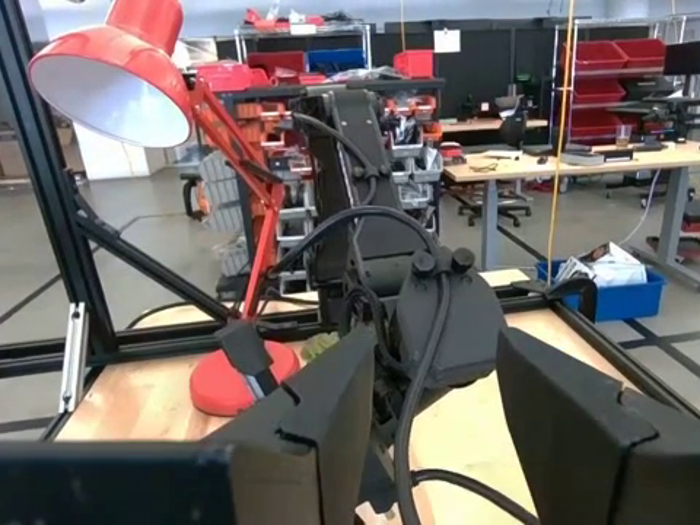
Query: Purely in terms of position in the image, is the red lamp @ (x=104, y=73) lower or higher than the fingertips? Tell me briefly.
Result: In the image, the red lamp @ (x=104, y=73) appears higher than the fingertips.
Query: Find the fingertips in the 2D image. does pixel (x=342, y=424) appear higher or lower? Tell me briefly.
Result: In the 2D image, pixel (x=342, y=424) appears lower than the fingertips.
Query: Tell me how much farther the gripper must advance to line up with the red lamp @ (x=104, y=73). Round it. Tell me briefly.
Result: Close to 31 cm.
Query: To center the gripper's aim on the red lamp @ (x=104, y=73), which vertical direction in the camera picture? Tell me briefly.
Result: Should be up.
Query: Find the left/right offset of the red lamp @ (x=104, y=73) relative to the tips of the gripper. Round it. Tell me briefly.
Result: My estimate is 24 cm left.
